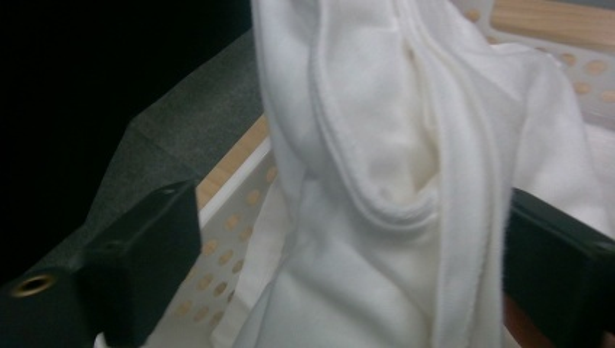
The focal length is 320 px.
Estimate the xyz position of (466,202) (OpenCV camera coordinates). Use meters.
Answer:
(0.035, 0.006, 0.070)

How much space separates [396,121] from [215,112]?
3.887ft

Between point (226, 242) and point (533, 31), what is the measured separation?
20.3 cm

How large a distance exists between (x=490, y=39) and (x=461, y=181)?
6.55 inches

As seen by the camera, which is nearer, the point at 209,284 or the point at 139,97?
the point at 209,284

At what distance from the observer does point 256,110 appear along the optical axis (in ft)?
3.768

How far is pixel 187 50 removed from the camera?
3.495 feet

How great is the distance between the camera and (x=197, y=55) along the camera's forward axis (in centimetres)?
111.2

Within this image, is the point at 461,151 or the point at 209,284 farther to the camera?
the point at 209,284

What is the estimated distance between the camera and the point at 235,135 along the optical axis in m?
1.111

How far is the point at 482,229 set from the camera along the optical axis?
0.226 ft

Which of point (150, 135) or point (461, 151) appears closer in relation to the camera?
point (461, 151)

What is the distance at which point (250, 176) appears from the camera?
0.445 ft

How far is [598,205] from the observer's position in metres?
0.135

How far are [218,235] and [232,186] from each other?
0.91 inches

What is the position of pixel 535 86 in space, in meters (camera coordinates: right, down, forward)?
(0.099, -0.038, 0.135)

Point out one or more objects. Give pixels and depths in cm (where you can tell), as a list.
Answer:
- basket [240, 210]: 14.0 cm
- cloth [392, 180]

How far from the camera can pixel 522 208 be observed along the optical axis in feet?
0.232
